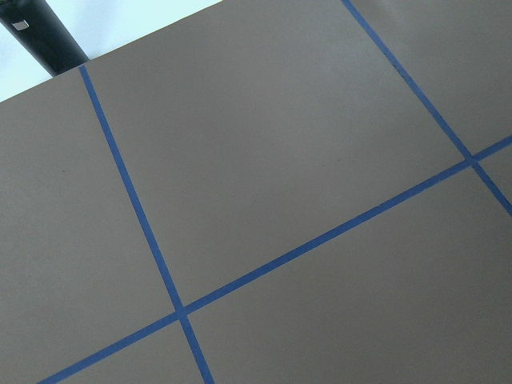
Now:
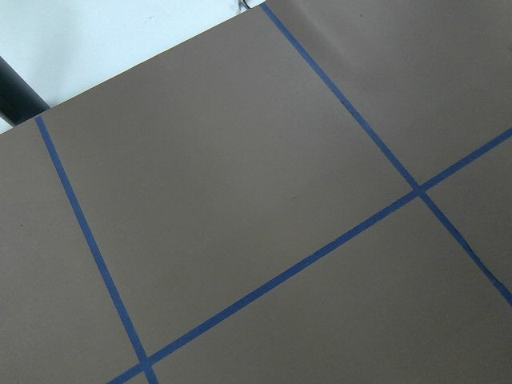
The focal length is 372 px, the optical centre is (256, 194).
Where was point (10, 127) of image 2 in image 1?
[52, 77]
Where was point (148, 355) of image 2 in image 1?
[184, 305]
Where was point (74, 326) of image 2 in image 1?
[112, 271]
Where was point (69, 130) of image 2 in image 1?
[112, 80]
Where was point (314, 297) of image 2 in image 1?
[355, 260]
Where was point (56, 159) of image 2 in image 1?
[98, 108]
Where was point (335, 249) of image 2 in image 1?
[379, 213]
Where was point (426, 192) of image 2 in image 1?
[479, 162]
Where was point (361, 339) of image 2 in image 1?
[402, 305]
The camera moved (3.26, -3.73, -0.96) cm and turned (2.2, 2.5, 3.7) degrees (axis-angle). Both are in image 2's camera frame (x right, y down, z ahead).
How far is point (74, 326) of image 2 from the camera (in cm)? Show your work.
Same point in image 1: (112, 271)
Lens distortion: small
With the camera's turn undone = (112, 271) rotated by (-2.2, -2.5, -3.7) degrees = (97, 298)
Disparity in y = 298 - 326 = -28 px
Pixels from centre = 298 - 194 = 104 px
Depth = (focal length * move down - pixels from centre * move ahead) / disparity = (372 * (-3.73) - 104 * (-0.96)) / (-28) = (-1387.56 - (-99.84)) / (-28) = -1287.72 / (-28) = 46.0 cm
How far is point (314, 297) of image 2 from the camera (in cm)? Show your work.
Same point in image 1: (355, 260)
Lens distortion: small
With the camera's turn undone = (355, 260) rotated by (-2.2, -2.5, -3.7) degrees = (343, 268)
Disparity in x = 343 - 314 = 29 px
Pixels from centre = 343 - 256 = 87 px
Depth = (focal length * move right - pixels from centre * move ahead) / disparity = (372 * 3.26 - 87 * (-0.96)) / 29 = (1212.72 - (-83.52)) / 29 = 1296.24 / 29 = 44.7 cm
